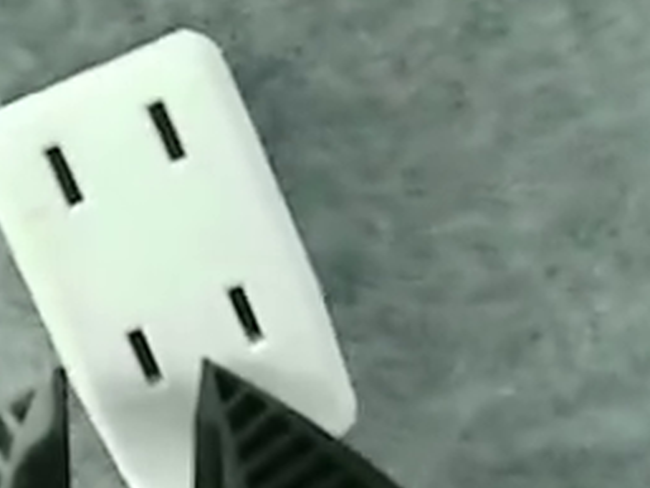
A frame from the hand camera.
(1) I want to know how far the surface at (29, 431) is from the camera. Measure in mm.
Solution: 108 mm.
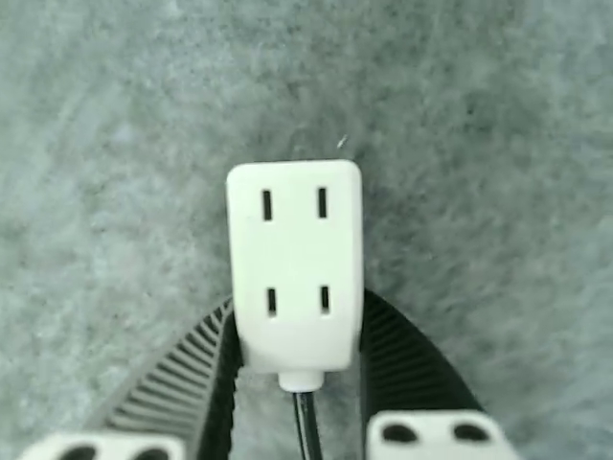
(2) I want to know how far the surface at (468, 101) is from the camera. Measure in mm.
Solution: 107 mm.
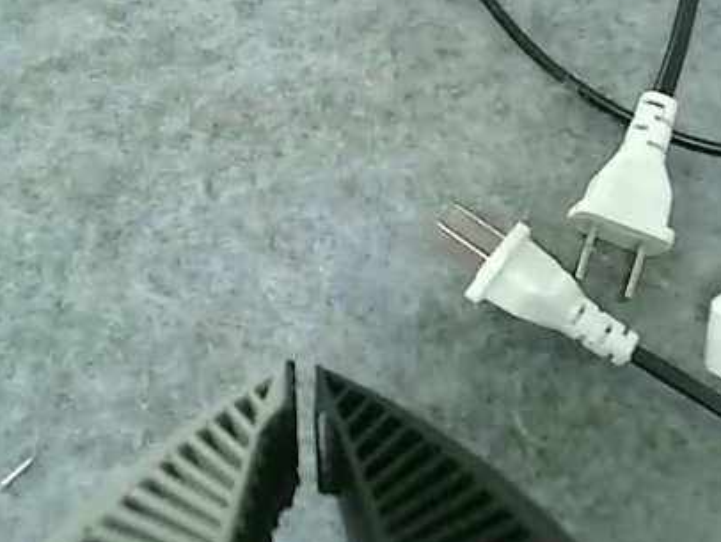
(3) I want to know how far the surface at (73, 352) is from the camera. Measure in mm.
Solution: 151 mm.
